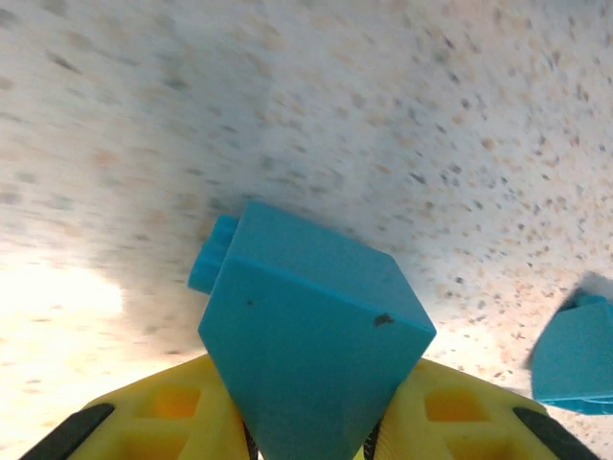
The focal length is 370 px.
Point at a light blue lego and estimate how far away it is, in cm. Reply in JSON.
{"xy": [313, 330], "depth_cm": 6.6}
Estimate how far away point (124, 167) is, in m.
0.082
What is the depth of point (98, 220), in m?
0.084
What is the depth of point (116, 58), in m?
0.075
